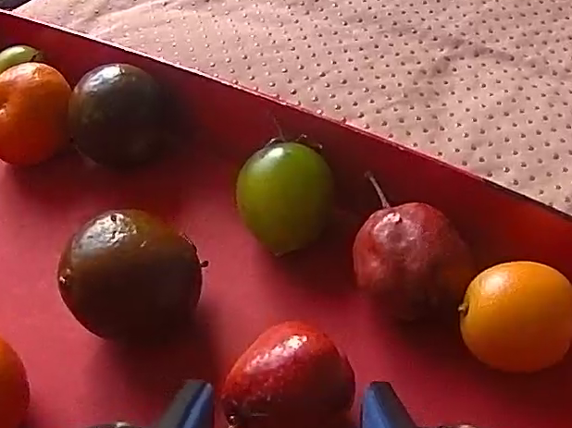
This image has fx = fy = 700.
In this photo, the way the red pear-shaped fruit at pixel 287,384 must go, left or right, to reach the dull red stalked fruit at pixel 410,259 is right.
From the camera's view, relative to the smaller mandarin at pixel 26,113, the dark brown-green round fruit at pixel 130,273 is on the right.
the depth move for the red pear-shaped fruit at pixel 287,384 to reach the smaller mandarin at pixel 26,113, relative to the camera, is farther
Toward the dark brown-green round fruit at pixel 130,273, the red pear-shaped fruit at pixel 287,384 must move in the image in this vertical direction: up.
In this shot, the vertical image direction of the red pear-shaped fruit at pixel 287,384 with respect to the dull red stalked fruit at pixel 410,259 is down.
The dull red stalked fruit at pixel 410,259 is the target; the vertical direction the smaller mandarin at pixel 26,113 needs to travel in the image is down.
